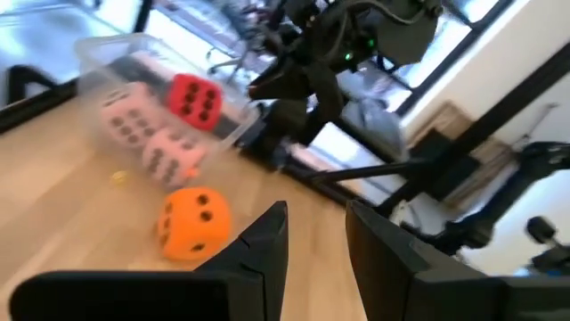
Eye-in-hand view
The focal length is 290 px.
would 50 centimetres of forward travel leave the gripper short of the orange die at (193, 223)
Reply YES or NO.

NO

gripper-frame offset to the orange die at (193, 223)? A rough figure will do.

left 14 centimetres, down 15 centimetres, forward 24 centimetres

